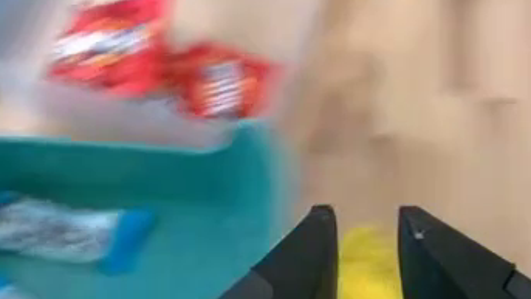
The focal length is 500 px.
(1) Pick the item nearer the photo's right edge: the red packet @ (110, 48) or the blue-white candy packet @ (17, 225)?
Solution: the red packet
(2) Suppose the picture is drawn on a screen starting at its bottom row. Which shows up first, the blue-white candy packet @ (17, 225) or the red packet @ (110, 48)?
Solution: the blue-white candy packet
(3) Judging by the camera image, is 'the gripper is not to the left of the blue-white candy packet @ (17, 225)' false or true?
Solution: true
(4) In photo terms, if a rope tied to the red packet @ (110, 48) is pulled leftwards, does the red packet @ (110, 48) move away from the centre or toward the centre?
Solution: away from the centre
